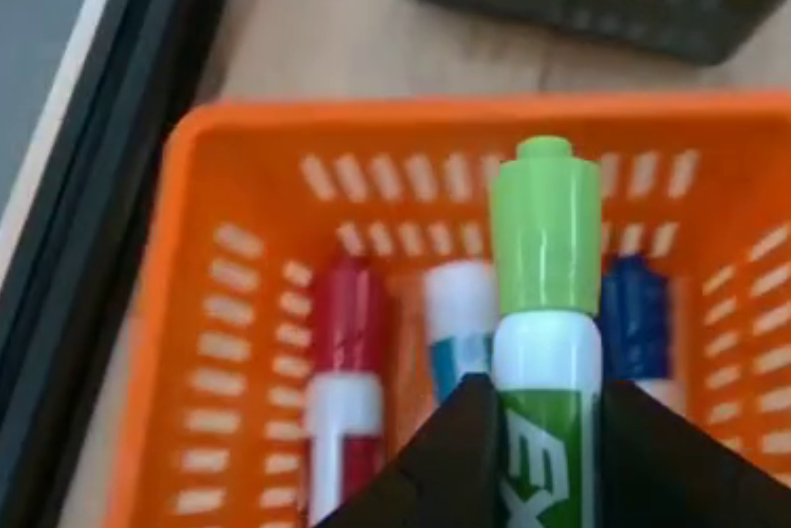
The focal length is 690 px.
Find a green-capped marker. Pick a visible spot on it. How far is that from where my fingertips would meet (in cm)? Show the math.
Where the fingertips would meet: at (550, 413), depth ≈ 11.0 cm
Green-capped marker: at (547, 189), depth ≈ 10.0 cm
Forward = object depth − fingertip depth = 10.0 − 11.0 = -1.0 cm
Right of the fingertips ≈ -0.1 cm
Down from the fingertips ≈ -3.4 cm
Straight-line distance = √(forward² + right² + down²) = √((-1.0)² + (-0.1)² + (-3.4)²) = 3.5 cm
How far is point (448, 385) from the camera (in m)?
0.141
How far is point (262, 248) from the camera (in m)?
0.139
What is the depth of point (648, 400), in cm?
9.6
